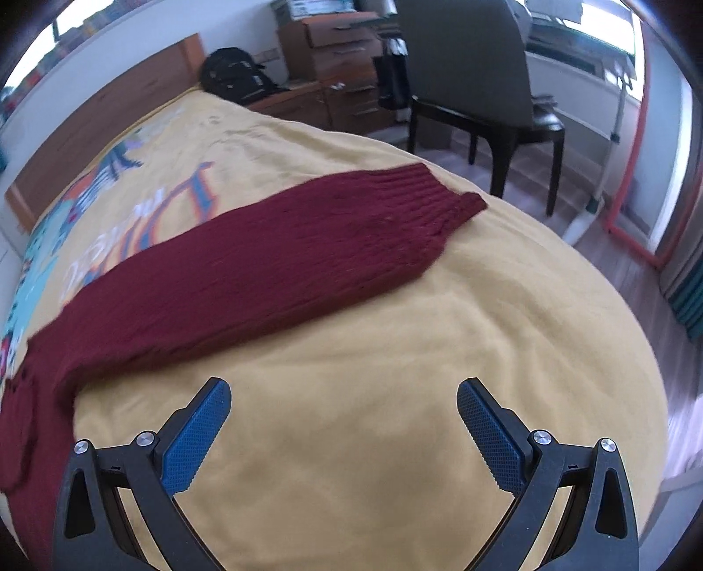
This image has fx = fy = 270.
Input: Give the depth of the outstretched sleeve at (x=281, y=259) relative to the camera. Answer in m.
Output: 0.189
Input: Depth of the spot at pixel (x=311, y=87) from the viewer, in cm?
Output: 113.0
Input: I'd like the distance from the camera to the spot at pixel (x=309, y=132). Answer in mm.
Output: 358
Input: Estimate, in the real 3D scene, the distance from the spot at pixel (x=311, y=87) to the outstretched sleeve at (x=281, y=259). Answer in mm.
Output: 1473
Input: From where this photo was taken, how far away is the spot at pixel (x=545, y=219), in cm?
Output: 87.0
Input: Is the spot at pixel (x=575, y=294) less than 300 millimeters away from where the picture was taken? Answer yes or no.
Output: Yes
